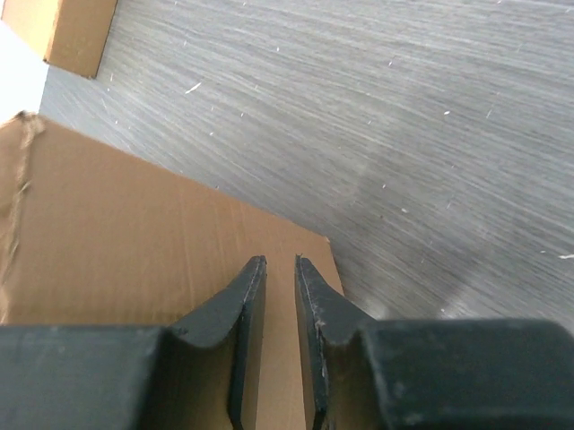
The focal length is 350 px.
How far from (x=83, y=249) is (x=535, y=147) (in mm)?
214

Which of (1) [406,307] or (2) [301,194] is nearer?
(1) [406,307]

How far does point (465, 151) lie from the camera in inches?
8.06

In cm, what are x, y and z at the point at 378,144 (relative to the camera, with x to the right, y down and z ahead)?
(6.5, -5.0, 23.8)

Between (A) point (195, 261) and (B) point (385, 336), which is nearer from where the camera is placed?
(B) point (385, 336)

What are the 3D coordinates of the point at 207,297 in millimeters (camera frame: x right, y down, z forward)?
(-28, 30, 133)

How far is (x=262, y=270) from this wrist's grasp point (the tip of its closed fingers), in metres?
0.022

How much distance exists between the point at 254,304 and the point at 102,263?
0.048 m

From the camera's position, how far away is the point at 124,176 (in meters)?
0.131

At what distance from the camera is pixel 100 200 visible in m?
0.117

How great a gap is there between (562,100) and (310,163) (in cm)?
15.4

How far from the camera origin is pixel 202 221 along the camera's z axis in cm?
15.4

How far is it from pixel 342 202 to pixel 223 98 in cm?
16.4

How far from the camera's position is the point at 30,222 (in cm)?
9.5

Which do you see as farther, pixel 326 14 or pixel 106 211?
pixel 326 14

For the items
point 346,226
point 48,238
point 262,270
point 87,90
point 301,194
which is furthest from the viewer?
point 87,90

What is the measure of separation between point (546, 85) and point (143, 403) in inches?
9.05

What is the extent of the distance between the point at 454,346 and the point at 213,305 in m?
0.069

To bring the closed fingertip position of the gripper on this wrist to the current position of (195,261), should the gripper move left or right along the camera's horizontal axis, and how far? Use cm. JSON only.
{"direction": "left", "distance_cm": 3.2}

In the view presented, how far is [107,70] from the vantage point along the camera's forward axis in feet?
1.584

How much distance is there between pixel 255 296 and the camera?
0.101 meters

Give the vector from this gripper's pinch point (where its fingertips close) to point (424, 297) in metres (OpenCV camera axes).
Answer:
(0.090, 0.031, 0.067)

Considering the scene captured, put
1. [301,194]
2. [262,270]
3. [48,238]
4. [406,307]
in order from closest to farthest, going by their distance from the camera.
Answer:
[48,238], [262,270], [406,307], [301,194]

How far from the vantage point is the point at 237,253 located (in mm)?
162

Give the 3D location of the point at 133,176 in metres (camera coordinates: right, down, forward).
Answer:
(-0.057, -0.017, 0.134)

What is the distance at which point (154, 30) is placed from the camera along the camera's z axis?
0.414 m

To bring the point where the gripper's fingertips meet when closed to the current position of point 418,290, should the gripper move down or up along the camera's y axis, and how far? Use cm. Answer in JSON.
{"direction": "down", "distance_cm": 2.7}
